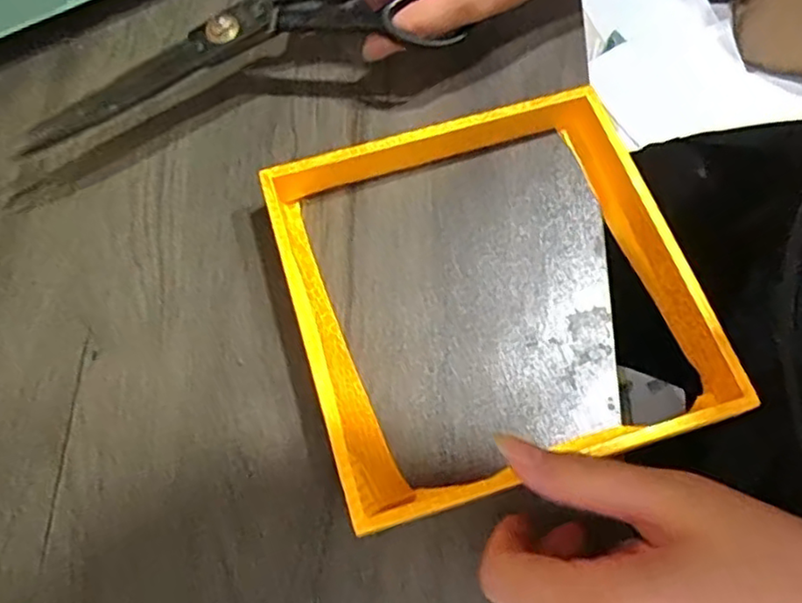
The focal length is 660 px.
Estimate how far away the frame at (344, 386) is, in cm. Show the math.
Opposite edges: (308, 365), (678, 244)
Actual size ≈ 17.8 cm
Size in the image = sqrt((678 - 308)^2 + (365 - 244)^2) = 389 px
Distance from the camera = focal length * actual size / size in the image = 660 * 17.8 / 389 = 30.2 cm
